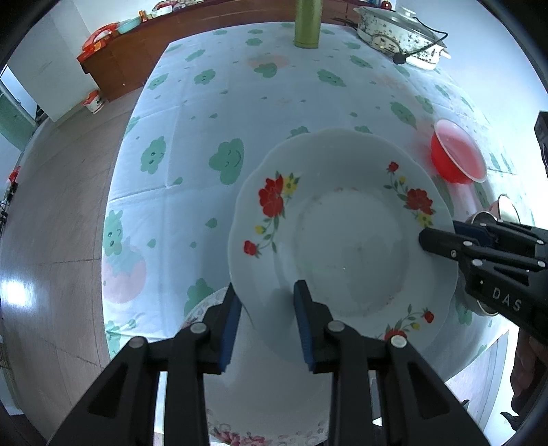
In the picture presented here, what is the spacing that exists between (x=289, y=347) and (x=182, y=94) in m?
0.41

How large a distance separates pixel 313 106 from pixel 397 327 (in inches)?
11.87

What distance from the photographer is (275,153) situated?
0.424 feet

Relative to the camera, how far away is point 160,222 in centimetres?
22.6

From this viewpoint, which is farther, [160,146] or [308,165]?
[160,146]

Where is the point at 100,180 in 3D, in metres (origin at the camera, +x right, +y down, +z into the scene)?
(-1.367, -0.438, 1.267)

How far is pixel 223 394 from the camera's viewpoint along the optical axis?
0.520ft

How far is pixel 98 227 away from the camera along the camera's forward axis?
1.15m

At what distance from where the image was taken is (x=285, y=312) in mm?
120

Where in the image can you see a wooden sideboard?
(137,51)

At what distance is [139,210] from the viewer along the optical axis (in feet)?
0.76

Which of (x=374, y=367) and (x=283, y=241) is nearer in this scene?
(x=374, y=367)

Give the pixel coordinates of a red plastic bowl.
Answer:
(457,154)

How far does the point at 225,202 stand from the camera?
0.23 m

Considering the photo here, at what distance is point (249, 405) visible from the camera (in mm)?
157

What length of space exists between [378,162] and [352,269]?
3.43 inches

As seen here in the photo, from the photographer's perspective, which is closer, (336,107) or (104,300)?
(104,300)

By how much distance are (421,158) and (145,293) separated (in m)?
0.41

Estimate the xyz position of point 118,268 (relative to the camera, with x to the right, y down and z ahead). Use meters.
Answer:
(-0.188, 0.042, 0.212)
